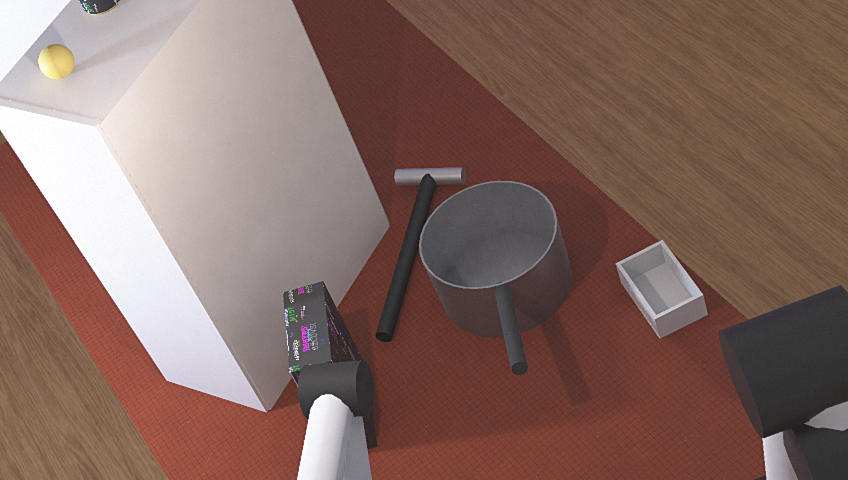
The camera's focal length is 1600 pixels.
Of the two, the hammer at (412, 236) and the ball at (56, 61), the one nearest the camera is the ball.
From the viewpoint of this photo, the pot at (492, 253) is 2.37 meters away.
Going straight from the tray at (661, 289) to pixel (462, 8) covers 2.10 meters.
